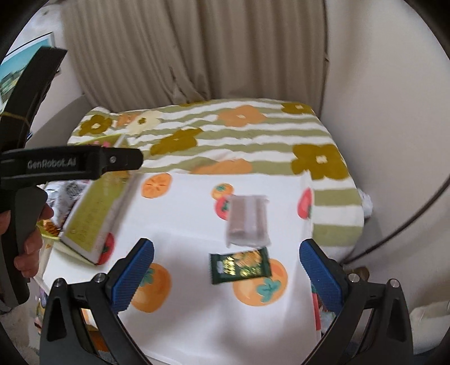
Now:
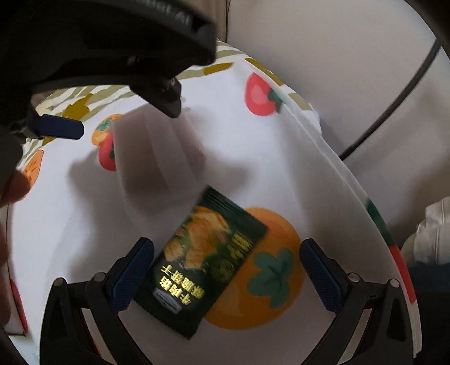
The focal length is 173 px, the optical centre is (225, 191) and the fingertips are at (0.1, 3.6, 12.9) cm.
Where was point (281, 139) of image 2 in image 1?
[302, 234]
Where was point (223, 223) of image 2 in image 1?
[260, 260]
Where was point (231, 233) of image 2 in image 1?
[258, 265]
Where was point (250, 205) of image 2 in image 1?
[274, 258]
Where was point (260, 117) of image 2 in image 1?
[300, 218]
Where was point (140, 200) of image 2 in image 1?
[232, 238]
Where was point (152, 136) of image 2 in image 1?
[247, 215]
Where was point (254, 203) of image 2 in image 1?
[277, 259]
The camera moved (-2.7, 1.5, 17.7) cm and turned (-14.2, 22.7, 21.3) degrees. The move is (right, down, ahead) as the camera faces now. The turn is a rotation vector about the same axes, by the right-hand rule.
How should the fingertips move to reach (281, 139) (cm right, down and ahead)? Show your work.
Match in image 1: (302, 234)
Lens distortion: too large to triangulate
Estimated depth ~ 14.3 cm
Right of the camera ~ 5.0 cm
Down from the camera ~ -4.7 cm
From the fingertips = (right, down, depth) - fingertips = (5.0, -4.7, 14.3) - (0.1, 3.6, 12.9) = (4.9, -8.3, 1.4) cm
Would the fingertips close on that exact spot? no
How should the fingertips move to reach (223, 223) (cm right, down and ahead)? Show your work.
Match in image 1: (260, 260)
Lens distortion: too large to triangulate
Estimated depth ~ 11.5 cm
Right of the camera = (x - centre x) * depth / focal length = (223 - 225) * 11.5 / 173 = -0.1 cm
Down from the camera = (y - centre y) * depth / focal length = (223 - 191) * 11.5 / 173 = 2.1 cm
From the fingertips = (right, down, depth) - fingertips = (-0.1, 2.1, 11.5) - (0.1, 3.6, 12.9) = (-0.2, -1.5, -1.4) cm
Would the fingertips close on that exact spot? no
